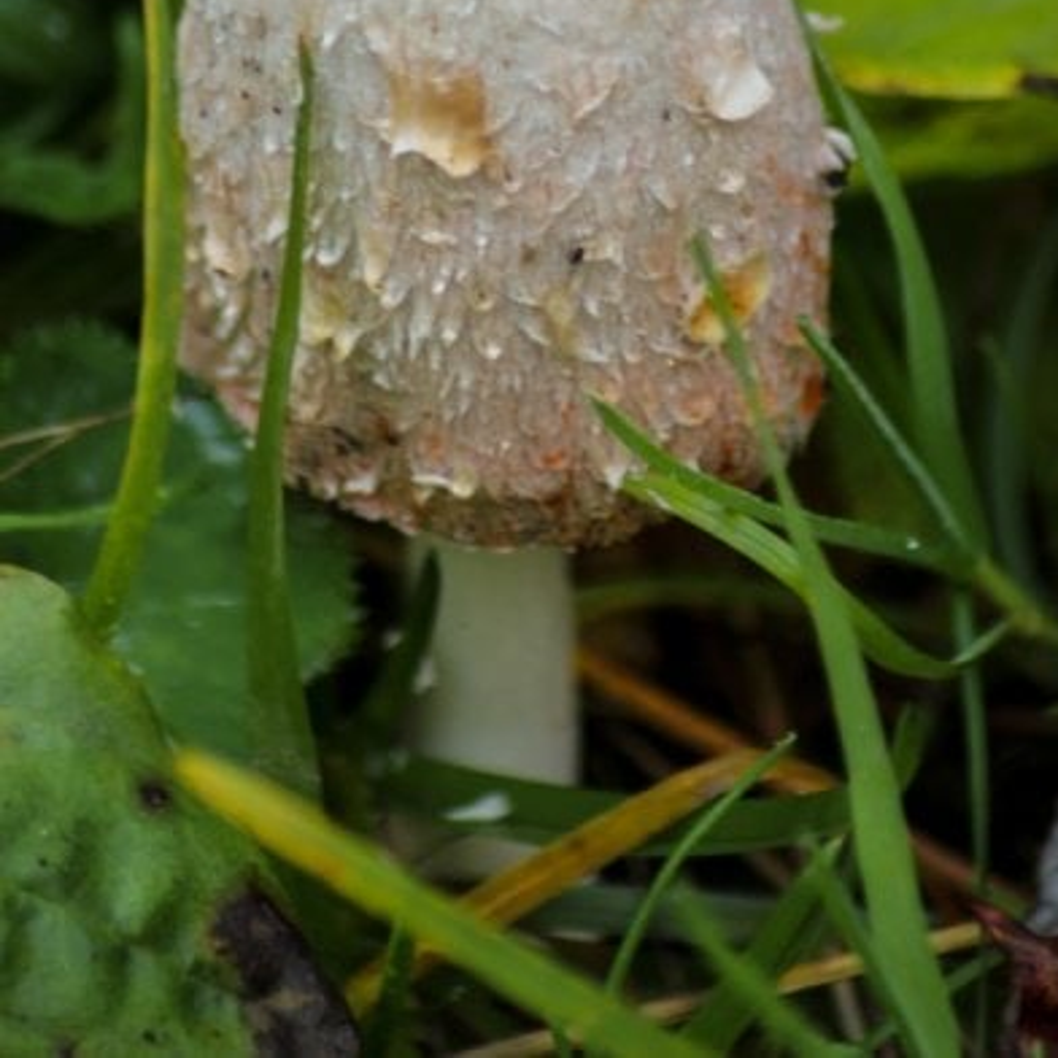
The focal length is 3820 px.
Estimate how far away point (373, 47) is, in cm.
25.4
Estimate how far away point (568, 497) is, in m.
0.268
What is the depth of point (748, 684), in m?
0.330
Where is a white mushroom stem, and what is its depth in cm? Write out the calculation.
Pixel: (500, 662)
Edge pixels: (495, 551), (508, 773)
Span in the image = √((508 − 495)² + (773 − 551)²) = 222 px
True span ≈ 1.8 cm
Distance = focal length × true span / span in the image = 3820 × 1.8 / 222 = 31.0 cm
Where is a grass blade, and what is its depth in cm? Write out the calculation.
Pixel: (268, 506)
Edge pixels: (273, 775), (300, 52)
Span in the image = √((300 − 273)² + (775 − 52)²) = 724 px
True span ≈ 5.0 cm
Distance = focal length × true span / span in the image = 3820 × 5.0 / 724 = 26.4 cm
